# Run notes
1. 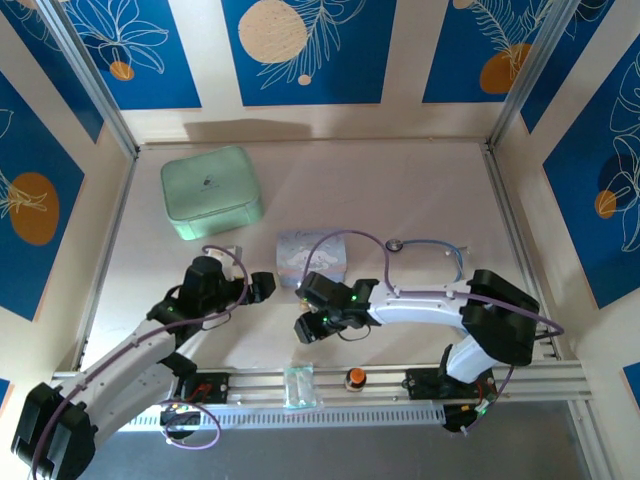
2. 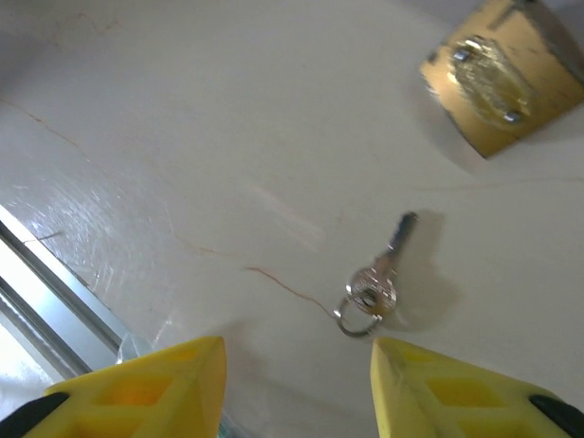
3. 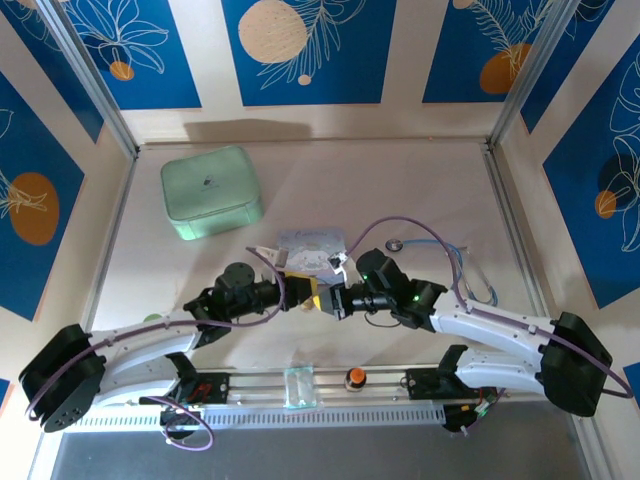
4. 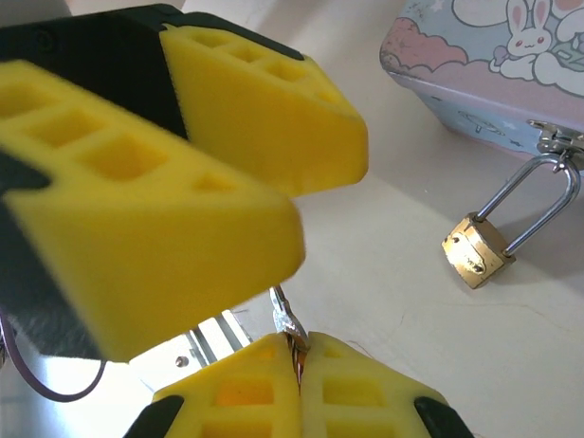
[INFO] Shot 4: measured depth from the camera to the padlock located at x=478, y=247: 17.8 centimetres.
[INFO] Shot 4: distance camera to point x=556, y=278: 17.1 centimetres.
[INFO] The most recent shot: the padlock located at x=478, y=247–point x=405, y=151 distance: 8.6 centimetres.
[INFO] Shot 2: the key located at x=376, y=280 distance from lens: 11.7 centimetres.
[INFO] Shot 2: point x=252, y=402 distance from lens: 14.6 centimetres.
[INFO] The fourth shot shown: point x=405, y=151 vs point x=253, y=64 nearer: Point x=253, y=64.
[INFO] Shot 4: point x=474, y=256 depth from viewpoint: 18.0 centimetres.
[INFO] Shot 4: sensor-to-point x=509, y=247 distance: 17.0 centimetres.
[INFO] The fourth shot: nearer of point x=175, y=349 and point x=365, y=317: Point x=365, y=317.
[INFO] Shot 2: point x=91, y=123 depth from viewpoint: 15.5 centimetres.
